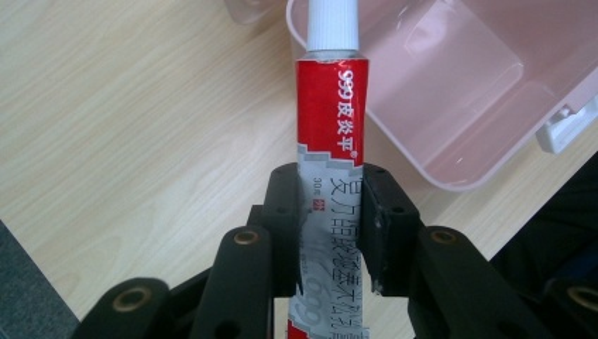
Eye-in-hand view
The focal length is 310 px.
Input: For my depth test, please say which of the spot at pixel x=168, y=253 and the spot at pixel x=337, y=75 is the farther object.
Output: spot at pixel x=168, y=253
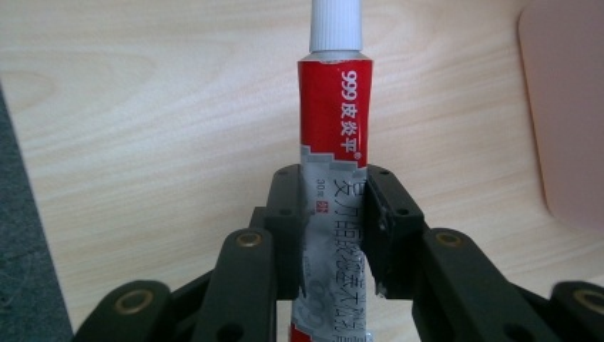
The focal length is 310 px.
Input: For my depth test, please say which of the spot at pixel x=113, y=175 and the spot at pixel x=335, y=247 is the farther object.
Output: spot at pixel x=113, y=175
